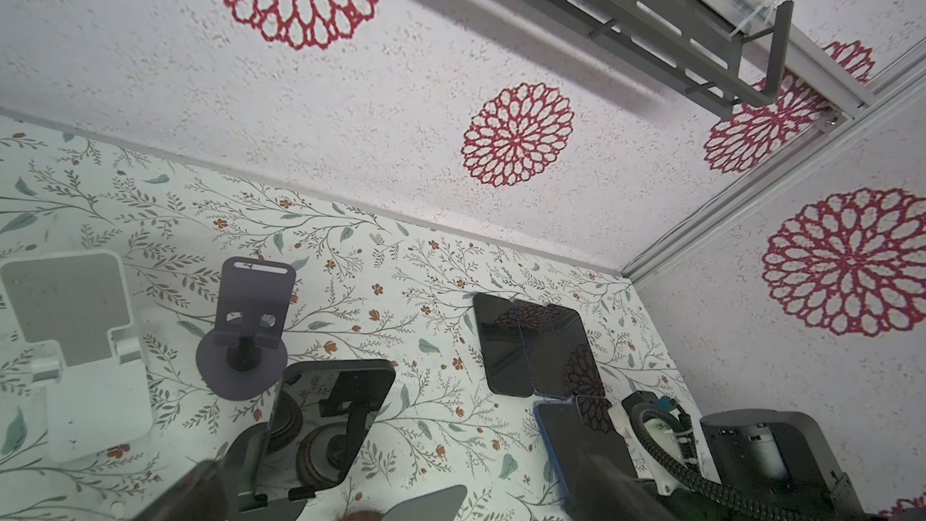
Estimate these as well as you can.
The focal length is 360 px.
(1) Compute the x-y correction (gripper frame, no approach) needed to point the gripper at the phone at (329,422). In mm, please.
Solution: Move 53 mm to the left and 100 mm down.
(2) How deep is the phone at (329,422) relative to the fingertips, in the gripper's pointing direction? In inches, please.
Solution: Roughly 4.2 in ahead of the tips.
